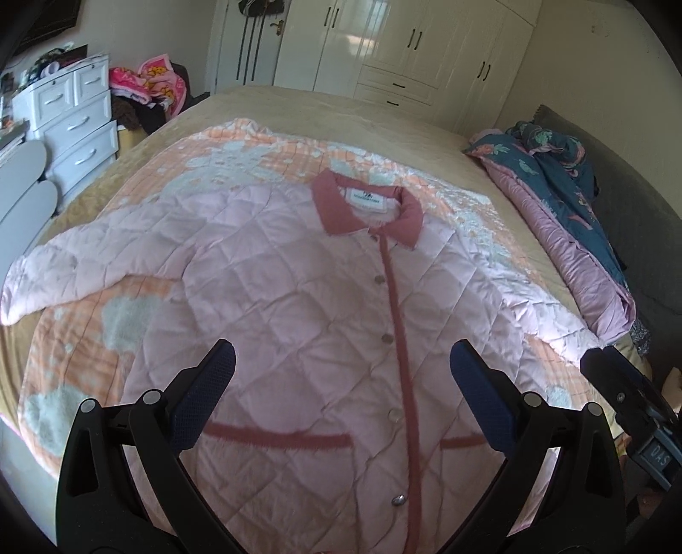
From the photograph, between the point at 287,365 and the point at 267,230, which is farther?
the point at 267,230

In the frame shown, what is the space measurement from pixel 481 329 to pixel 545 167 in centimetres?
115.8

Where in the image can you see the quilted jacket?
(298, 320)

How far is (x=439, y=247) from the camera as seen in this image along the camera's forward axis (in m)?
0.469

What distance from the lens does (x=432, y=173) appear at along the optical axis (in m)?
0.813

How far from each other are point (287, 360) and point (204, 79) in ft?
11.423

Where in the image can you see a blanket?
[85,341]

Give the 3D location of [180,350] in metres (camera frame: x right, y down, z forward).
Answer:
(-0.162, 0.079, 0.221)

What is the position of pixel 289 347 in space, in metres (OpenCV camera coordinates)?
(-0.055, 0.080, 0.269)

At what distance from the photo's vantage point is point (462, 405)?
0.264m

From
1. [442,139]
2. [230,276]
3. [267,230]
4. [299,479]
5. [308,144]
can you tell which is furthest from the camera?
[442,139]

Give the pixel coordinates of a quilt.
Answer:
[567,222]

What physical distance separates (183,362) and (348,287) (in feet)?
0.754

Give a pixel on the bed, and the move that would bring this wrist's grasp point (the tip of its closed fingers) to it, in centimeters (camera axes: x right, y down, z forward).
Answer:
(341, 111), offset (0.2, -81.4, 97.9)

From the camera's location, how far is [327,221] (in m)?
0.435

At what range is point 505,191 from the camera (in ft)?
3.044

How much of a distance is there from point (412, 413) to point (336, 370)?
9.7 cm

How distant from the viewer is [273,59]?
2.116 metres

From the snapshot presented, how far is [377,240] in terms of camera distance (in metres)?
0.442

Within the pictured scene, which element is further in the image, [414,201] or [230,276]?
[414,201]

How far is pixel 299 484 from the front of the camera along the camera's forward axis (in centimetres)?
17.1
